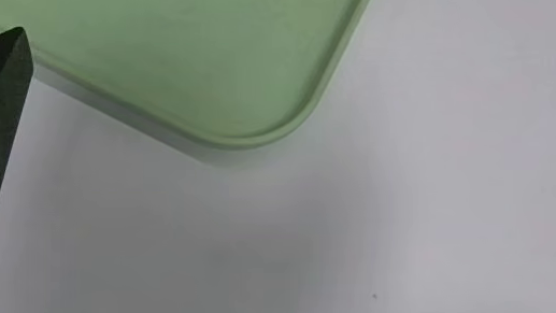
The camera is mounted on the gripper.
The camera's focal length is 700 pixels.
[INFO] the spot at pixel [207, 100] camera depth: 27 centimetres
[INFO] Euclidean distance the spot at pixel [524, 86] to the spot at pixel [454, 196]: 6 centimetres
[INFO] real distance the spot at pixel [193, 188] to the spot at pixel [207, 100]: 4 centimetres
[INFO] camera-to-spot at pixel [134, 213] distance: 25 centimetres
